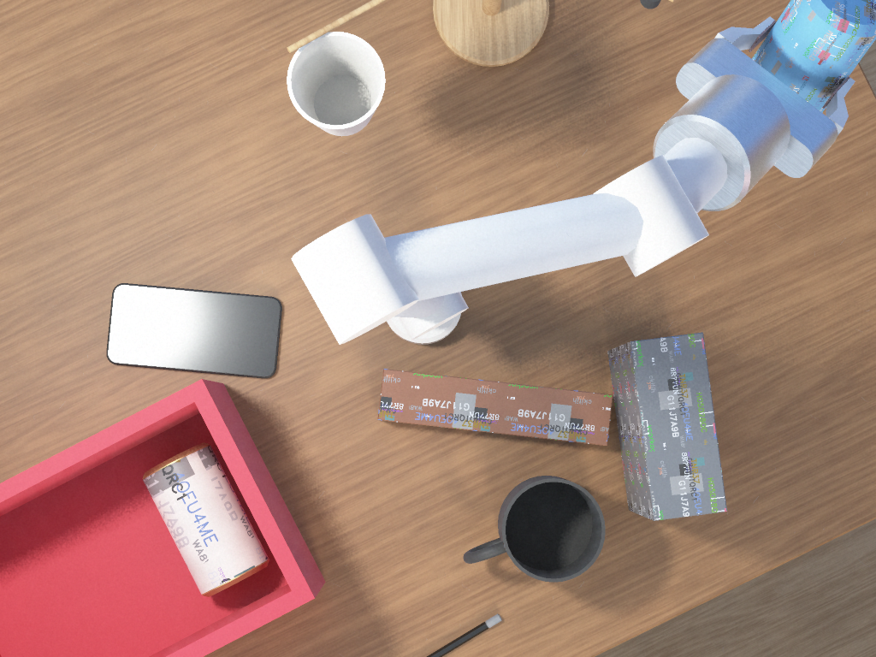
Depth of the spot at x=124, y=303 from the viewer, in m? 1.77
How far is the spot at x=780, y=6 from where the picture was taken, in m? 1.79
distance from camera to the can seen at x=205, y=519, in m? 1.70
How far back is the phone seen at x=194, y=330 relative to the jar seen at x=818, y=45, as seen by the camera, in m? 0.40
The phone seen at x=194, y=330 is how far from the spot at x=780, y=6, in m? 0.61
